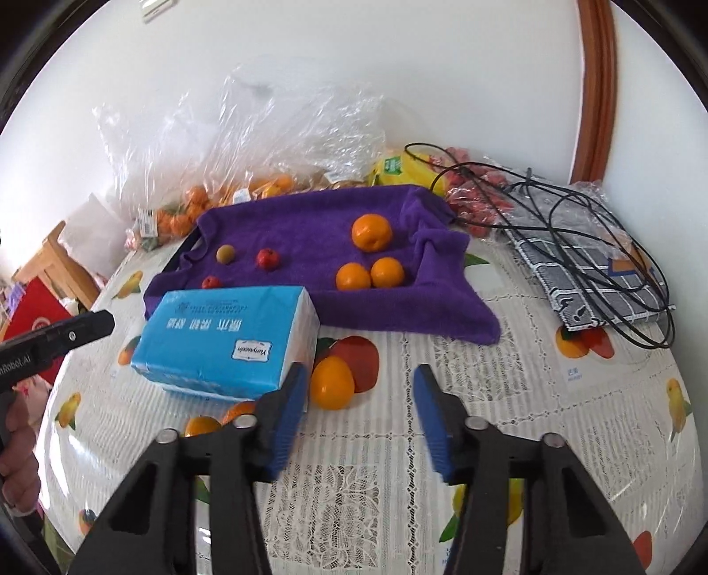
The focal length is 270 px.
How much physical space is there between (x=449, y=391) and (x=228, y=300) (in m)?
0.183

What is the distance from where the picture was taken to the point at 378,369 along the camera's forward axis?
21.1cm

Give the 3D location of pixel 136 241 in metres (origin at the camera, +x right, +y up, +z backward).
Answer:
(-0.419, 0.112, -0.377)

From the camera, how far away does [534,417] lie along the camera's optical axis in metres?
0.162

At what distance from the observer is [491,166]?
0.338 meters

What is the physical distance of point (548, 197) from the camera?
1.012 ft

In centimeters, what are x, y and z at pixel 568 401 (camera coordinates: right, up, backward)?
(17.0, -8.2, -16.1)

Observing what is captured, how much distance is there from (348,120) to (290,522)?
45.6cm

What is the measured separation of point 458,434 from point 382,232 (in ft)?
0.782

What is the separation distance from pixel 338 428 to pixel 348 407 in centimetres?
1.8

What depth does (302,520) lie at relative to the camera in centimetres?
13.3

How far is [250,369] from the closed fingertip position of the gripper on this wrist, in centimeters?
7.5

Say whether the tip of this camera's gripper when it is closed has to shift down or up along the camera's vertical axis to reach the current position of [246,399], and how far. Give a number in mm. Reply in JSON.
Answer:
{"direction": "down", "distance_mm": 33}

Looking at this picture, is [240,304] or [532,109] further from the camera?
[532,109]

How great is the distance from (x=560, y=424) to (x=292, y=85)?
21.02 inches

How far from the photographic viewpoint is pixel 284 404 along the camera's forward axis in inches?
3.46

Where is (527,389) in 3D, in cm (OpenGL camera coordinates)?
(13.3, -7.0, -17.8)

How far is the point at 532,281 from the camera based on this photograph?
252 mm

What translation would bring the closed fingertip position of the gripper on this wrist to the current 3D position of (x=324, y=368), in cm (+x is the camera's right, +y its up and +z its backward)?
(-2.5, -1.1, -6.0)

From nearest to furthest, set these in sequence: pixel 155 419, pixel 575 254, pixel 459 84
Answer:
pixel 155 419 < pixel 575 254 < pixel 459 84

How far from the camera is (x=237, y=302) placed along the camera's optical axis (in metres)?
0.193

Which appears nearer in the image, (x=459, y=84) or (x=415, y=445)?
(x=415, y=445)

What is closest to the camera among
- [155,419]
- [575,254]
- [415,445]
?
[415,445]

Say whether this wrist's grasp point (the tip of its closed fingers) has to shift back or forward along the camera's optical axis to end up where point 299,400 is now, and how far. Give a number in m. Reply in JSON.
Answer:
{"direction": "back", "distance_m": 0.027}

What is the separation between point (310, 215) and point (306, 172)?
0.070 metres

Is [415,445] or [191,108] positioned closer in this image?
[415,445]

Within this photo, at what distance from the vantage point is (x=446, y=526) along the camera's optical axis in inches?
4.81
